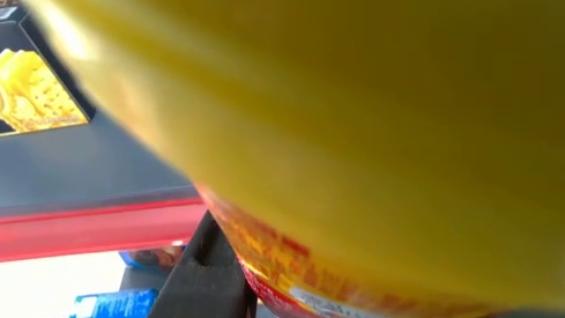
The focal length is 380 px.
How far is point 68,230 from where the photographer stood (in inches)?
11.43

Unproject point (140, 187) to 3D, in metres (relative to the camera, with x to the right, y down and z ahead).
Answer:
(-0.105, 0.022, 0.288)

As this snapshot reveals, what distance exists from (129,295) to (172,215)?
315mm

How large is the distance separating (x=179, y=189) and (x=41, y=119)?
0.475ft

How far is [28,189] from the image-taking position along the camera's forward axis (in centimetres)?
30.0

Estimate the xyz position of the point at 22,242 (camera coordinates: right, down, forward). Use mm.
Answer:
(-195, 63, 295)

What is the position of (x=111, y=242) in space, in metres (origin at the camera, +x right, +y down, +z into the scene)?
(-0.128, 0.063, 0.292)

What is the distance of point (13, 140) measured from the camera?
0.339m

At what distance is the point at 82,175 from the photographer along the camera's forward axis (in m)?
0.303

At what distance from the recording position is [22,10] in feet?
0.939

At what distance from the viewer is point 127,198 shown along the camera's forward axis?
284mm

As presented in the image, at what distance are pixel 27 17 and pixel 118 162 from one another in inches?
4.64

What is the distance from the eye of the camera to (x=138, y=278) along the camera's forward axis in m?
0.596

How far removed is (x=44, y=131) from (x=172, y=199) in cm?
15.0

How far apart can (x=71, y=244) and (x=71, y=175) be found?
53mm

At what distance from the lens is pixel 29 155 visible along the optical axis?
0.324 meters

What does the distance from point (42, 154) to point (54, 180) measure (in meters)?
0.035

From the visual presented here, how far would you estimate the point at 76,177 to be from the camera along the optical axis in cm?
30.2
